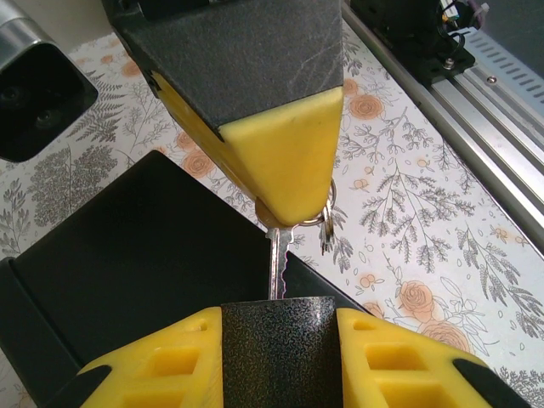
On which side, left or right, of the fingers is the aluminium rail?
Easy: right.
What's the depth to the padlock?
Looks like 3.2in.
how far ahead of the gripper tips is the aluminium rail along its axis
11.1in in the pointing direction.
